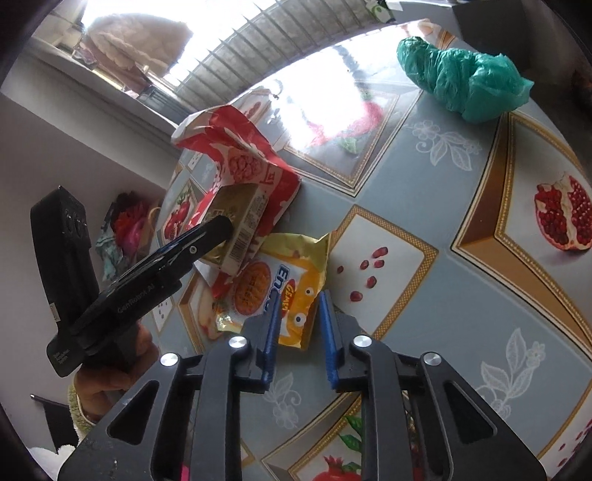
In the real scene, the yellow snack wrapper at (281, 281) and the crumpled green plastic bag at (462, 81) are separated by eighteen centimetres, point to point.
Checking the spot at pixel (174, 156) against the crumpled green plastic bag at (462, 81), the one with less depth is the crumpled green plastic bag at (462, 81).
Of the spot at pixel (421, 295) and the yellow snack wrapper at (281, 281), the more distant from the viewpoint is the yellow snack wrapper at (281, 281).
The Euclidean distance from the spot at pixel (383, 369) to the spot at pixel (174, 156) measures one hundred forty-four centimetres.
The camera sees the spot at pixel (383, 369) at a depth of six centimetres.
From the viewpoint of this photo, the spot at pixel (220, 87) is one hundred seventy-four centimetres away.
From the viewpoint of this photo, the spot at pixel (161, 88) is one hundred fourteen centimetres away.
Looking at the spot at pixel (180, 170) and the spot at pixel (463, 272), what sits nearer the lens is the spot at pixel (463, 272).
